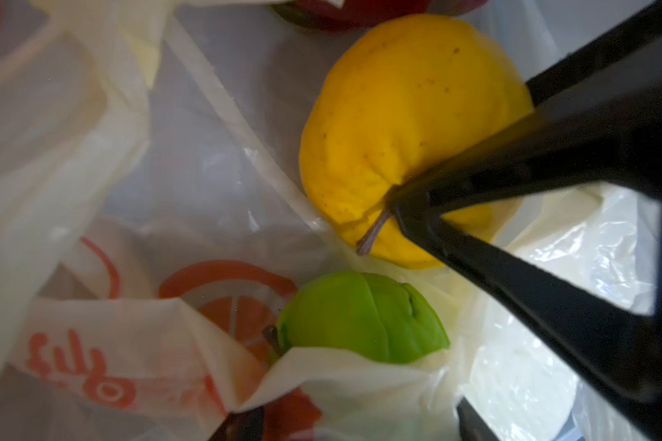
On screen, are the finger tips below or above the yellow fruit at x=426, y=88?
below
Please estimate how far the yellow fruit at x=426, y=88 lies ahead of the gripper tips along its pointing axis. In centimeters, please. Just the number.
2.8
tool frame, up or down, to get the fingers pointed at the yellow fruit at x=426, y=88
up
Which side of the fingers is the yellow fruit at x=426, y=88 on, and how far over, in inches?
right: 0.8
